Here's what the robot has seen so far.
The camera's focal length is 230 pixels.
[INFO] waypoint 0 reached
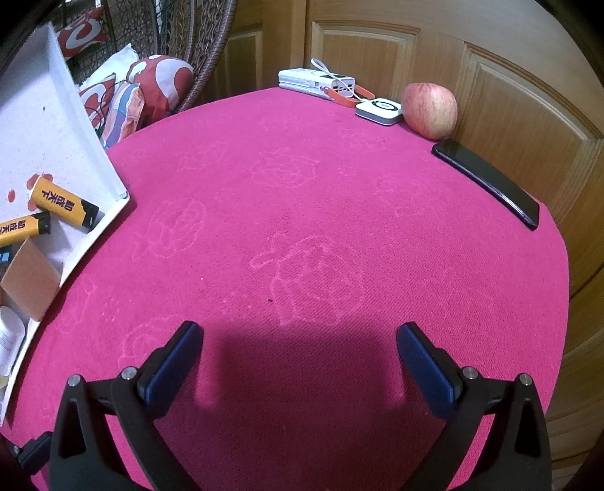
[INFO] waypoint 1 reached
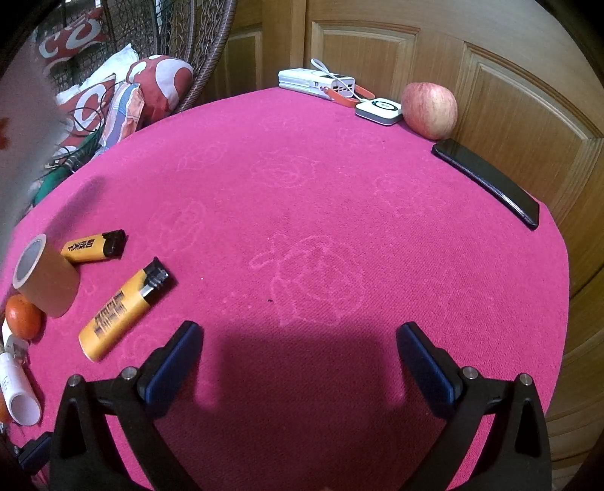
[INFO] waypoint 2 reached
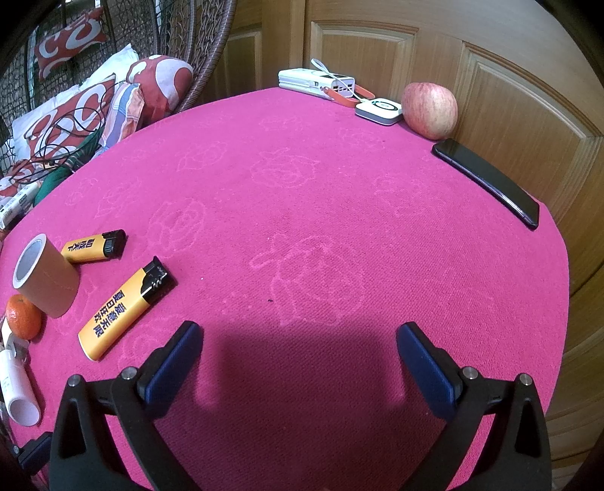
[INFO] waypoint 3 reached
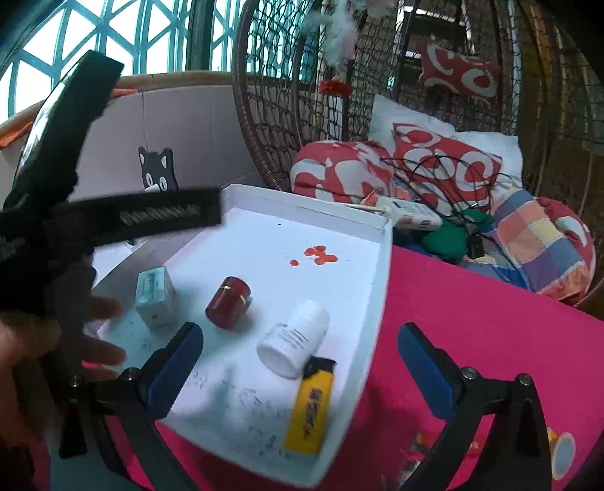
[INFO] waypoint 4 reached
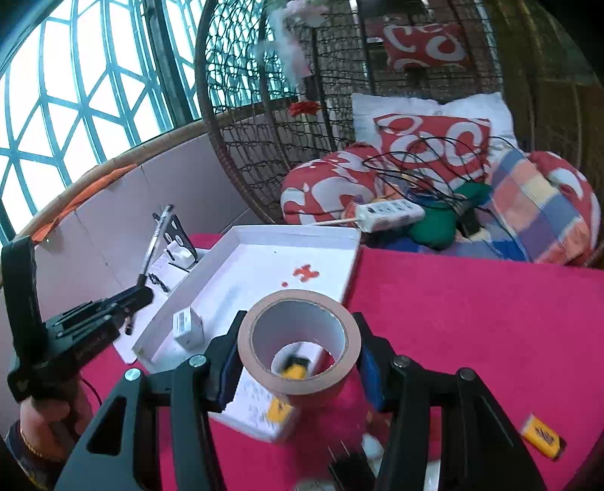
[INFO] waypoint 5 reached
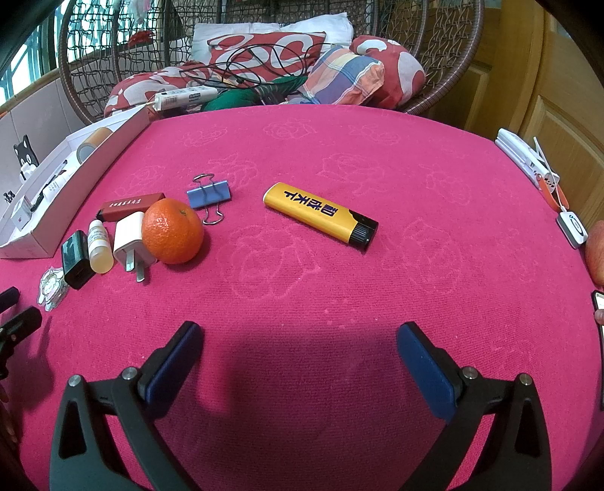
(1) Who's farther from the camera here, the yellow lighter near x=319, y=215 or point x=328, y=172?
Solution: point x=328, y=172
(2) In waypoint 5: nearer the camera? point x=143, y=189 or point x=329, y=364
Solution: point x=329, y=364
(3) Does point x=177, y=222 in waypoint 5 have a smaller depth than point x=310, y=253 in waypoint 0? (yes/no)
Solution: Yes
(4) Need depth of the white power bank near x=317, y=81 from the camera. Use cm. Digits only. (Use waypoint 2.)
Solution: 32.2
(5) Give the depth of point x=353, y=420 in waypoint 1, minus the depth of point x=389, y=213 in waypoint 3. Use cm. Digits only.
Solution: -23.9
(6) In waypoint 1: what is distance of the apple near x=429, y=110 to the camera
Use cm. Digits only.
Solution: 21.5
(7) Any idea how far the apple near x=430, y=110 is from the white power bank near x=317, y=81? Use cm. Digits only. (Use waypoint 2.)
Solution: 21.0
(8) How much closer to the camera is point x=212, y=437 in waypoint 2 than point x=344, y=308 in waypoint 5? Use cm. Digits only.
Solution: 4.2
